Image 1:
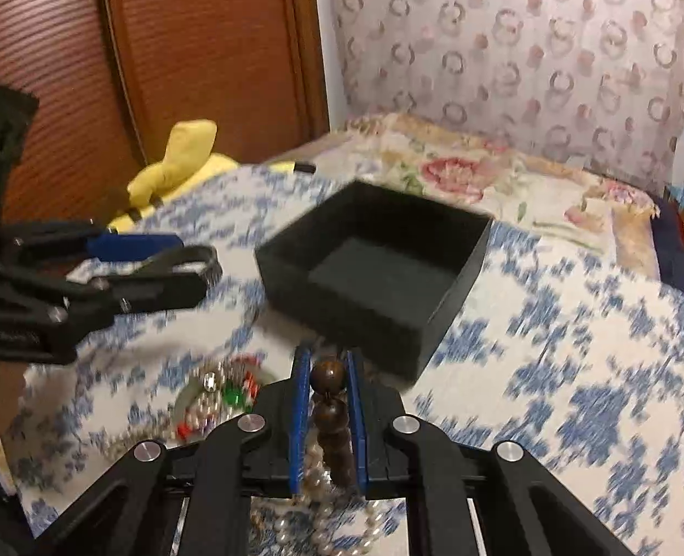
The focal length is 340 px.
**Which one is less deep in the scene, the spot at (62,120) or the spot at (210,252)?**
The spot at (210,252)

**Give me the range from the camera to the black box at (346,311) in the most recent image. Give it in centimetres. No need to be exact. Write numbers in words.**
Nineteen centimetres

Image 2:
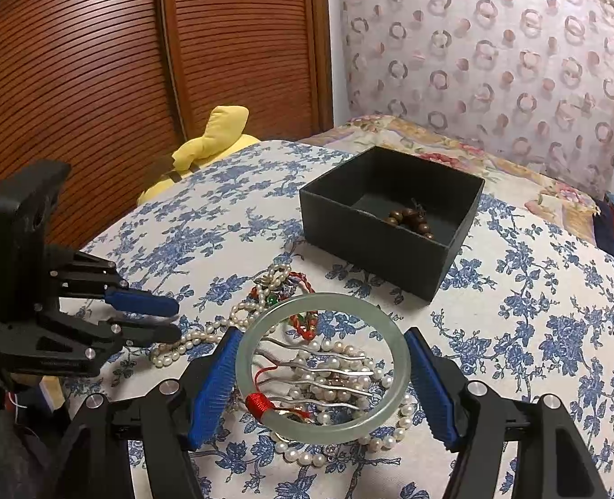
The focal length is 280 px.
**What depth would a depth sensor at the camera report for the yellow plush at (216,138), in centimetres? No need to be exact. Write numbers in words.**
Sixty-three centimetres

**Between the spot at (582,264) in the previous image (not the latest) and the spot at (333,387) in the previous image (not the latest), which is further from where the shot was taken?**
The spot at (582,264) in the previous image (not the latest)

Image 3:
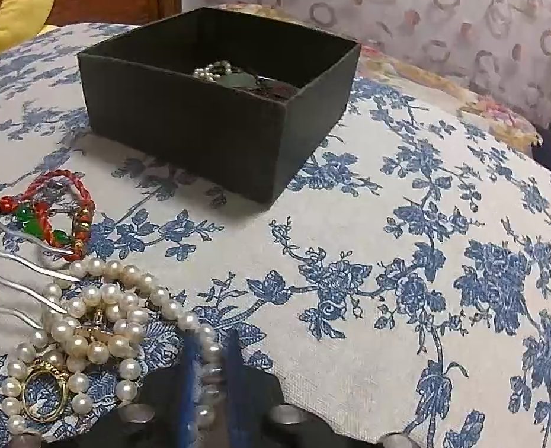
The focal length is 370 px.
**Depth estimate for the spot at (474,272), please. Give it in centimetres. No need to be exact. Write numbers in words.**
Seventeen centimetres

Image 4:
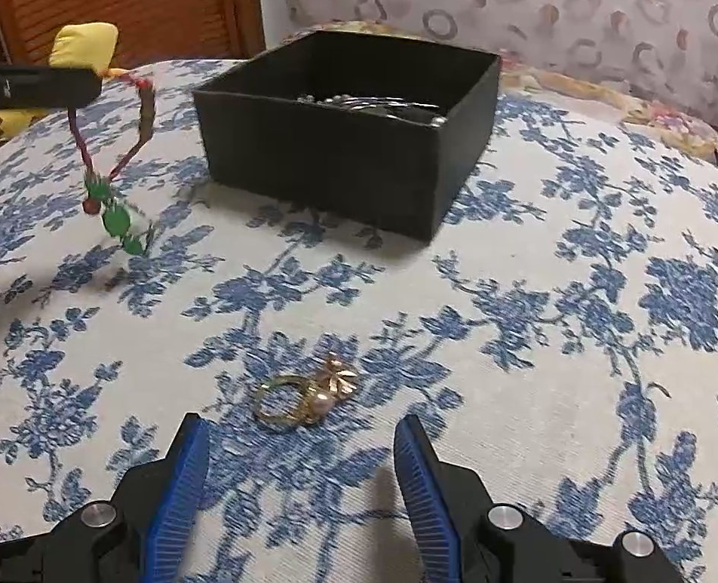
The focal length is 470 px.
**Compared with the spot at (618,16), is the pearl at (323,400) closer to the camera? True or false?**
True

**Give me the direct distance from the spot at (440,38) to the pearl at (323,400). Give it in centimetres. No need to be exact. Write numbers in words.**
Two hundred thirteen centimetres

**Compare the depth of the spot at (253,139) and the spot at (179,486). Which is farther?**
The spot at (253,139)

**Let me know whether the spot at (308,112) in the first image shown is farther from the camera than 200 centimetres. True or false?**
False

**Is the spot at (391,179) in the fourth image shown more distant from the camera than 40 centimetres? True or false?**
False

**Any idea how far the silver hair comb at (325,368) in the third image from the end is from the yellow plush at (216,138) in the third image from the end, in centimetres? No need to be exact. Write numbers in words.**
Sixty-four centimetres

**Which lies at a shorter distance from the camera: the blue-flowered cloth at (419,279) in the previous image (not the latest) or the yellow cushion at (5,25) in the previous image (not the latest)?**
The blue-flowered cloth

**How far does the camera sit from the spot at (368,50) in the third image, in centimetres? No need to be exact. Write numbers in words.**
One hundred twenty-two centimetres

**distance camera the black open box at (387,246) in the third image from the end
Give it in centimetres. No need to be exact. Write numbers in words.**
Nineteen centimetres

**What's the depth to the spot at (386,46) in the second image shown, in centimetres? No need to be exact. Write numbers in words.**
One hundred sixty-one centimetres

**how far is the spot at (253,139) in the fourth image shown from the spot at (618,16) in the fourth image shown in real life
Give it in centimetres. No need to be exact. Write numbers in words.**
Two hundred centimetres

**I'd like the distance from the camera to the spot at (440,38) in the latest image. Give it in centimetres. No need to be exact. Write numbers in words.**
One hundred eighty-seven centimetres

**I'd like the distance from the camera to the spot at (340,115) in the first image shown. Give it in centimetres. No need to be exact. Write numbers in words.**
Two hundred twenty-one centimetres

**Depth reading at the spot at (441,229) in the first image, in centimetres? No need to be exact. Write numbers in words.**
Twenty-seven centimetres

